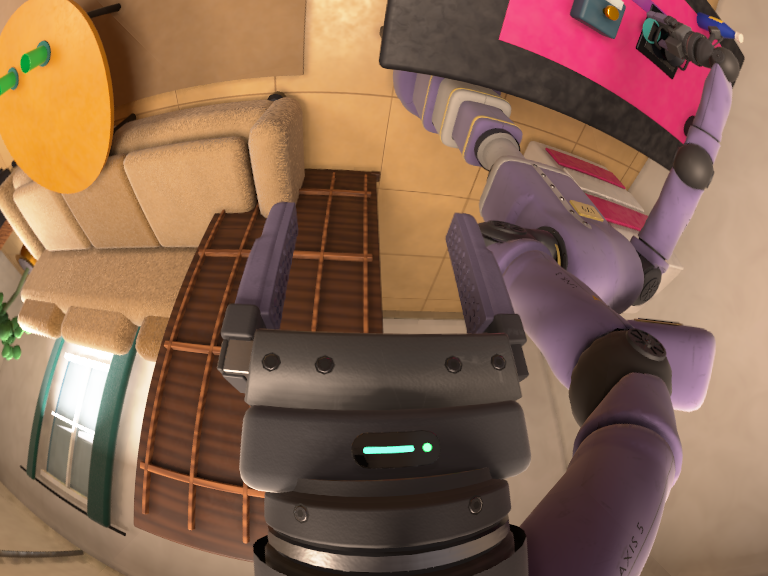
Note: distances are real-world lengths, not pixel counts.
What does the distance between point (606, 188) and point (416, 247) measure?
4.613ft

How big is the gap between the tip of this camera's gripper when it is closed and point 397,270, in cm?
228.9

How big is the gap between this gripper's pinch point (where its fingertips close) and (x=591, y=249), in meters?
0.338

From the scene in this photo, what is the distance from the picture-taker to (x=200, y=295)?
1.002 m

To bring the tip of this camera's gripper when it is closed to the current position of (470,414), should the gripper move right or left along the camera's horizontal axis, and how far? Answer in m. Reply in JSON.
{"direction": "right", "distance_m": 0.024}

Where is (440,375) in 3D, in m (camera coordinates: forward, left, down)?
(0.068, -0.014, 0.021)

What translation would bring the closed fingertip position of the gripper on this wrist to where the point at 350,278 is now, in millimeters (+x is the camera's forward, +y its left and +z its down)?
(1019, 128, -7)

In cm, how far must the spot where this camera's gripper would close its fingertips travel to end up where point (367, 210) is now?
133.0

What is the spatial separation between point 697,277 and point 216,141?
2.787 metres

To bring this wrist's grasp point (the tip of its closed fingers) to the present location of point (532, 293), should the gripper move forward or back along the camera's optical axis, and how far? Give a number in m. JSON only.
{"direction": "forward", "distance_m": 0.116}

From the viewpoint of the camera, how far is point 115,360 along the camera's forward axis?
192.6cm

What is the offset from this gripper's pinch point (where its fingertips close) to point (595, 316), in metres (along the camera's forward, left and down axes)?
(0.050, -0.161, 0.052)

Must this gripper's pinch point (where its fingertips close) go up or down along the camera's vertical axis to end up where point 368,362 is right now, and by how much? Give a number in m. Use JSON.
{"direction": "down", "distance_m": 0.048}

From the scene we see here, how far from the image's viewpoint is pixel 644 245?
36.8cm

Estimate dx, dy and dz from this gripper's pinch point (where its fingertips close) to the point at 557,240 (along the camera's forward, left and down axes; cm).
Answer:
(21.4, -23.7, -3.3)

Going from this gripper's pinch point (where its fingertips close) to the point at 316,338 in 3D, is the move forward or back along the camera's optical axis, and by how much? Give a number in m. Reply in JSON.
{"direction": "back", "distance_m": 0.057}

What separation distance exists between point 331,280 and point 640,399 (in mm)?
1085

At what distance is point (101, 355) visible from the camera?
2072 millimetres

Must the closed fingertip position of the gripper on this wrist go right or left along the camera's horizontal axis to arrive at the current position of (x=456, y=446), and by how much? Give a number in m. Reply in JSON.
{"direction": "right", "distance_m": 0.020}

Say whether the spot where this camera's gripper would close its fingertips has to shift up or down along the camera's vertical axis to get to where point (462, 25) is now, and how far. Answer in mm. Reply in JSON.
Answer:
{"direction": "up", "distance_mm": 582}
